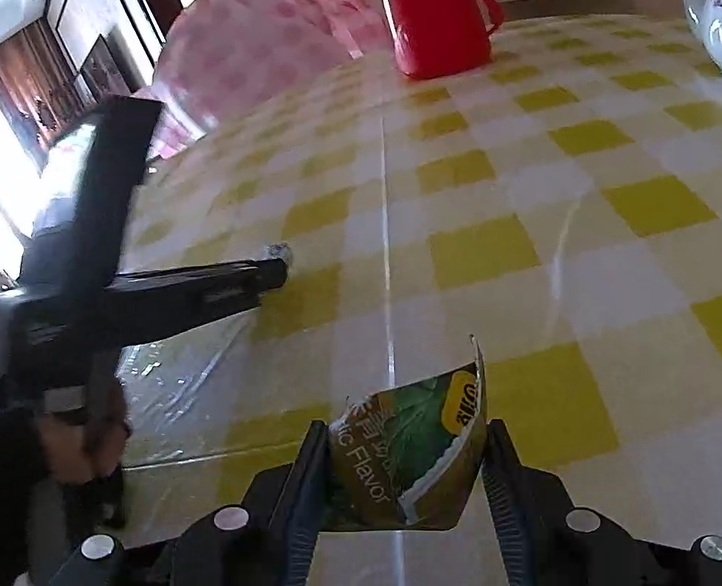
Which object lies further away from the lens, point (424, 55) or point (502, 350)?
point (424, 55)
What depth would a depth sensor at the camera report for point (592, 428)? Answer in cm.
14.7cm
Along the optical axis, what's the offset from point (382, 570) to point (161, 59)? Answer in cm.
97.2cm
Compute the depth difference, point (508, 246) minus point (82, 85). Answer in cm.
-339.3cm
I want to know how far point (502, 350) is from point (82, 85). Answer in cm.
500.5cm
